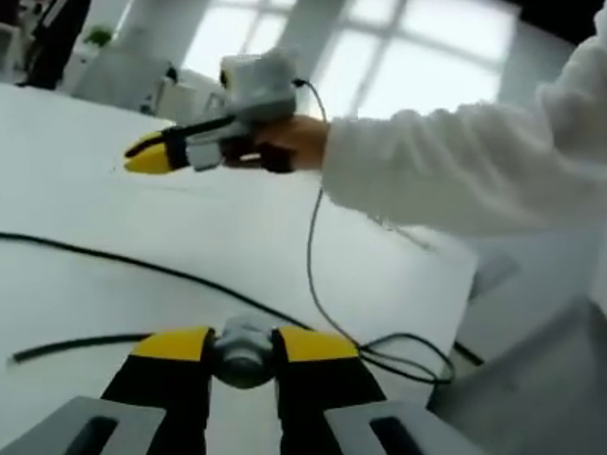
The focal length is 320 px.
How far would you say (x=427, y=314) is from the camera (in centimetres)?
61.9

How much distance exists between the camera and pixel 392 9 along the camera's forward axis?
2.373 metres

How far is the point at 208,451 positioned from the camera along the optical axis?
190 millimetres

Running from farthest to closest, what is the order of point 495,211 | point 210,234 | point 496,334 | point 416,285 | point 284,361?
point 496,334 → point 416,285 → point 210,234 → point 495,211 → point 284,361

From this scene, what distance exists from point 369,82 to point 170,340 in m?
2.867

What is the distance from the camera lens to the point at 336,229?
855 millimetres

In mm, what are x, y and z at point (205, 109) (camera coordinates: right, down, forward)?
(-1059, -1293, 3245)

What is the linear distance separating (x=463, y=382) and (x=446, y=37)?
8.871ft

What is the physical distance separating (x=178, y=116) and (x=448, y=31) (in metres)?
2.865

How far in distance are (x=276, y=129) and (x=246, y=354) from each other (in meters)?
0.246

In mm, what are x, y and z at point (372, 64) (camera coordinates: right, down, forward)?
(666, -1402, 2544)

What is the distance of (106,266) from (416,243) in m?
1.091

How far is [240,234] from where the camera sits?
0.556 meters

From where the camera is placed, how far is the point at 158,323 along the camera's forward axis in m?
0.280

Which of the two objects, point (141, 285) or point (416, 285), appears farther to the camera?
point (416, 285)

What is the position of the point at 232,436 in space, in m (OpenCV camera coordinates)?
(-0.046, 0.169, 0.213)

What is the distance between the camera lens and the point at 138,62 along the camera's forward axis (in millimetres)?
1239

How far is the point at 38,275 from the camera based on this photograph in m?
0.228

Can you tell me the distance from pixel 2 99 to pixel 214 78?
11.174 feet

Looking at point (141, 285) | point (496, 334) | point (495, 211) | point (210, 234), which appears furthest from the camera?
point (496, 334)

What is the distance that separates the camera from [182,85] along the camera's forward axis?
3004 millimetres

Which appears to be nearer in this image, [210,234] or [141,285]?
[141,285]

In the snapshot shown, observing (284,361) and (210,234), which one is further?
(210,234)
